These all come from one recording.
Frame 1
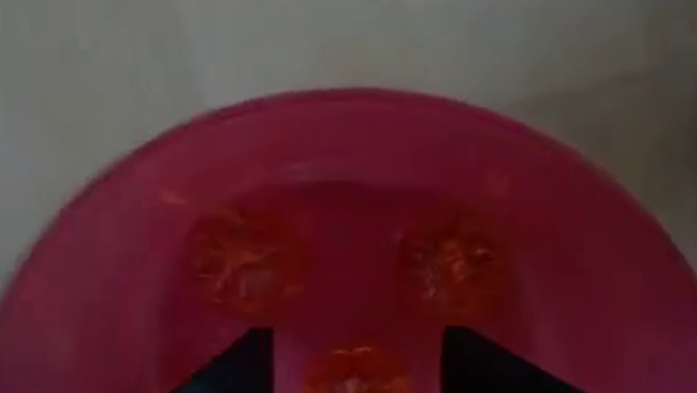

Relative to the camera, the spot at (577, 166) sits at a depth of 5.2 inches.
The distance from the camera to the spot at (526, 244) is 5.1 inches.
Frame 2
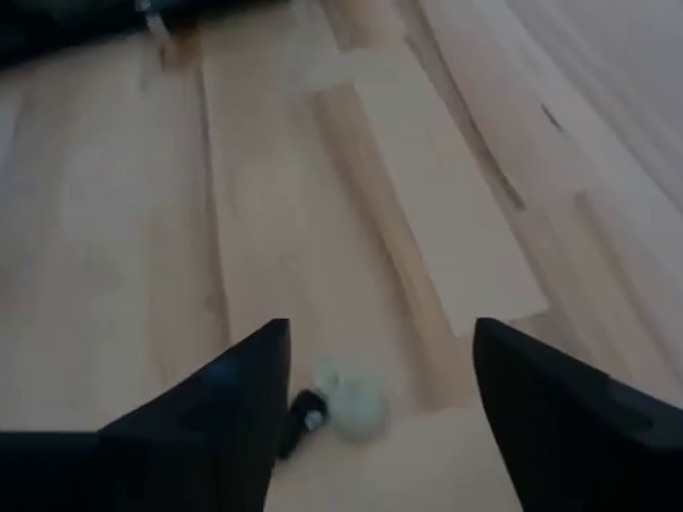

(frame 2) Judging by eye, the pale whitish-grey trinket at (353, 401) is 6.5 inches from the camera.
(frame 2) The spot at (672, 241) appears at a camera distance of 7.8 inches.
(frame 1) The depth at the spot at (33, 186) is 5.0 inches.
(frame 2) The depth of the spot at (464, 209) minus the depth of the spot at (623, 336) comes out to 1.7 inches.
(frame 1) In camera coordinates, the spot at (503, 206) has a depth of 5.1 inches.
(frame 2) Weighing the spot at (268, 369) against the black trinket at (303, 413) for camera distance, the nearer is the spot at (268, 369).
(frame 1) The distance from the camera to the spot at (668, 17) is 5.2 inches.
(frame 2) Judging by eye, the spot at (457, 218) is 8.7 inches from the camera.
